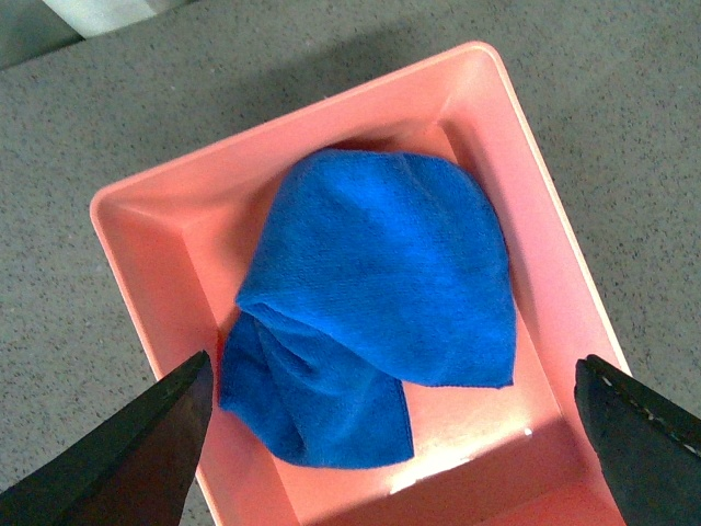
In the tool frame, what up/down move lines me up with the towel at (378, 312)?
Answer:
Down by 9.3 cm
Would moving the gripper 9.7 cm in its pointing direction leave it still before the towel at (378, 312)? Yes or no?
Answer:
Yes
